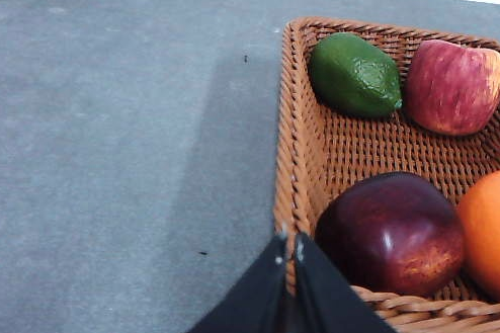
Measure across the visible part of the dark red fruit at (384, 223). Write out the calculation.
Real span ≈ 5.9 cm
Opposite edges: (353, 185), (438, 289)
Span in pixels = √((438 − 353)² + (289 − 185)²) = 134 px
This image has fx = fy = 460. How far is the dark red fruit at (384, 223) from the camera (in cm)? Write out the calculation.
Depth = focal length × real span ÷ span in pixels = 460 × 5.9 ÷ 134 = 20.3 cm
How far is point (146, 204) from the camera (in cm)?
28.4
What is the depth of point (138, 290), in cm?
23.5
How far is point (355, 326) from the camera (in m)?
0.08
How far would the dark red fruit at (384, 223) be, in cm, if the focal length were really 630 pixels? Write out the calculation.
Depth = focal length × real span ÷ span in pixels = 630 × 5.9 ÷ 134 = 27.7 cm
